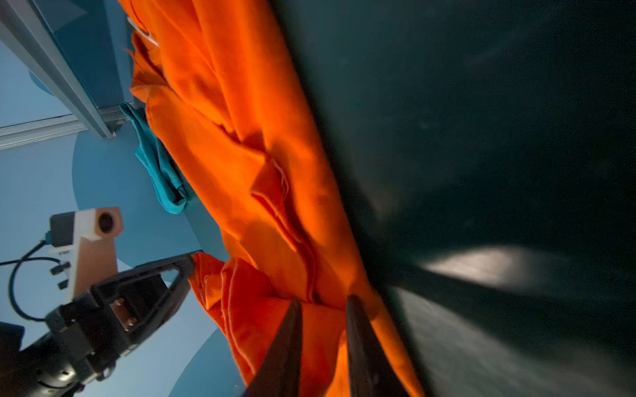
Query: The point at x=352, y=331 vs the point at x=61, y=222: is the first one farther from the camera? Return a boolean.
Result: false
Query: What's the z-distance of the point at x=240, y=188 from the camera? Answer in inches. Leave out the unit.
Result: 5.4
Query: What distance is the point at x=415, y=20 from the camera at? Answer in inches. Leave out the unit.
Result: 2.0
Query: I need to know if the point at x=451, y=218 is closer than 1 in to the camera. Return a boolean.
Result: false
